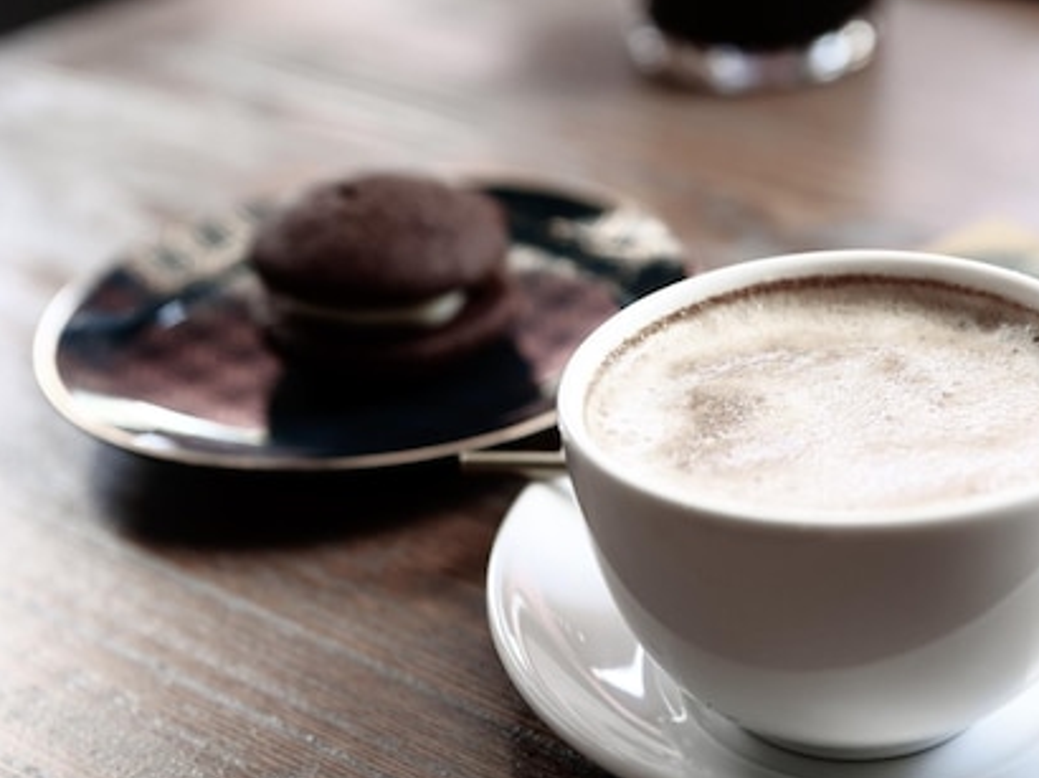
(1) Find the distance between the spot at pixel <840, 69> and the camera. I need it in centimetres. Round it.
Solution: Roughly 73 cm from the viewpoint.
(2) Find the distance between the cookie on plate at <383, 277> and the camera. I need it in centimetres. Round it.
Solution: Roughly 52 cm from the viewpoint.
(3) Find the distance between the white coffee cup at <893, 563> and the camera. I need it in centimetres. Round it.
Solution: Roughly 37 cm from the viewpoint.
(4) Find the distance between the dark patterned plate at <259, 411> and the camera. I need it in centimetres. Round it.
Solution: Roughly 52 cm from the viewpoint.
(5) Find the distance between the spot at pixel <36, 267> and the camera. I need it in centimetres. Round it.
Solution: Roughly 63 cm from the viewpoint.
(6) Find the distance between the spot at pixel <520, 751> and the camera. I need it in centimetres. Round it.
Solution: Roughly 42 cm from the viewpoint.
